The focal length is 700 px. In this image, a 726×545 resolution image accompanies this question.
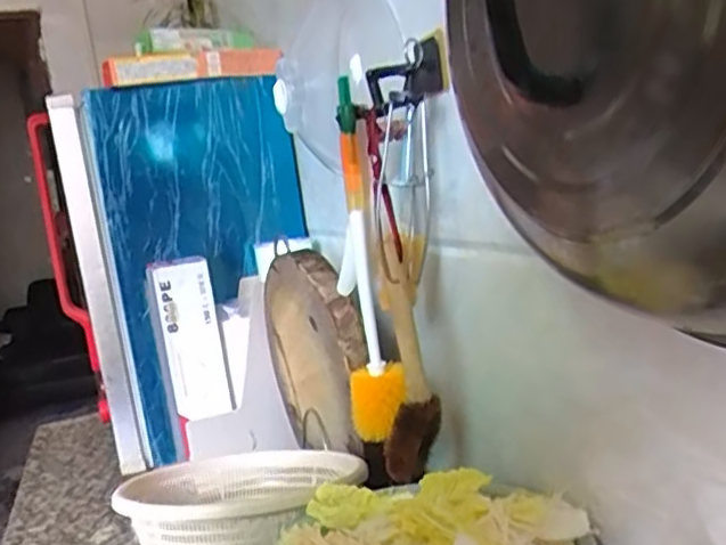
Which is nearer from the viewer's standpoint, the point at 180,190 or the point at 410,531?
the point at 410,531

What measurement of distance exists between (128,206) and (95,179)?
0.063 meters

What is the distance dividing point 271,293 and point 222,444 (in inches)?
11.15

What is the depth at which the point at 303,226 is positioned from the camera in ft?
3.988

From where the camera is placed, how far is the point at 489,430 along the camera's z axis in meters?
0.741

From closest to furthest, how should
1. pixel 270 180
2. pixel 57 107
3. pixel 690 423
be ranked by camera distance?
1. pixel 690 423
2. pixel 57 107
3. pixel 270 180

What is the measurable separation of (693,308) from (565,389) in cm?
27.2

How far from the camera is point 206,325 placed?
1074 mm

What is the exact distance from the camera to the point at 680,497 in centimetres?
48.3

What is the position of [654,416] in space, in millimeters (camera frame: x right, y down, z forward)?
(207, 102, 498)

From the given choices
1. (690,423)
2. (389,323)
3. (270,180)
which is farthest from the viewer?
(270,180)

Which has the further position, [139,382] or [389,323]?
[139,382]

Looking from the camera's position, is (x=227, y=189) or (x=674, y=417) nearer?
(x=674, y=417)

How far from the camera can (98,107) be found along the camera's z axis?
3.531 feet

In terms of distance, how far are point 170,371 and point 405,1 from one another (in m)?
0.636

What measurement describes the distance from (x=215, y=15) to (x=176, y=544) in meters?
1.313

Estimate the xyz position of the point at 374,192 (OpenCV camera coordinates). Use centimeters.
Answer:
(1.1, -7.6, 66.4)

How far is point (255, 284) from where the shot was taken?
114.4cm

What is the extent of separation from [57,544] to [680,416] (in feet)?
2.786

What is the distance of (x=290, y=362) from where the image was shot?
3.307 feet

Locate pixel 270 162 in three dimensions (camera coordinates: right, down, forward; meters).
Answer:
(-0.153, -0.183, 1.170)

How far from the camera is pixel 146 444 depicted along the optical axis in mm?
1127

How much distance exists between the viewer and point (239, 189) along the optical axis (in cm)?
116.4
